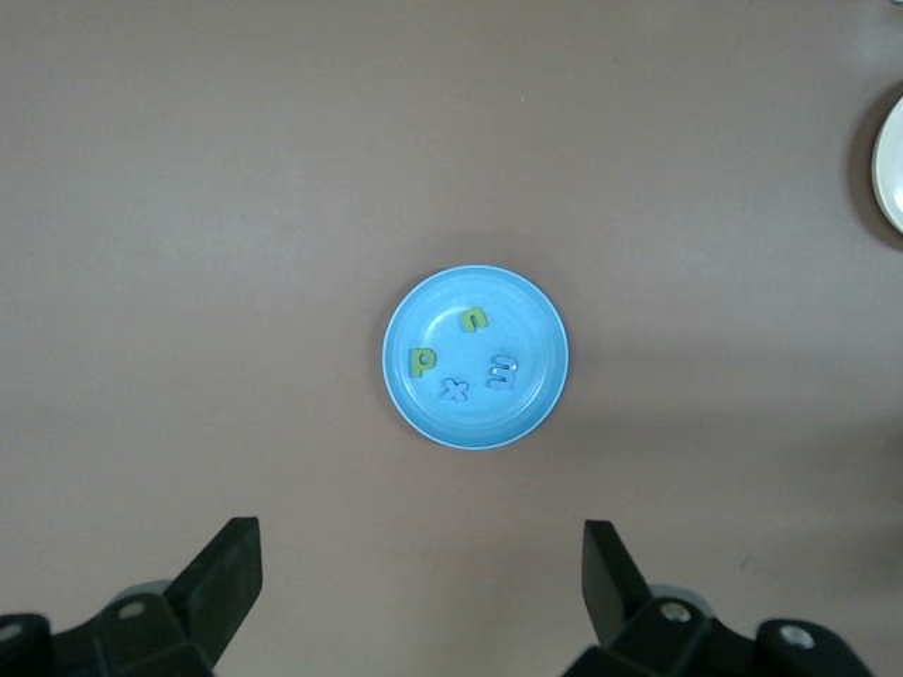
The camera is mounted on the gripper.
Seen from the hand camera, aiming at the blue plate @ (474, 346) calls for a shift up.
In the gripper's forward direction, the gap from the tips to the blue plate measures forty-four centimetres.
The side-to-side move that centers the gripper on the blue plate is three centimetres to the right.
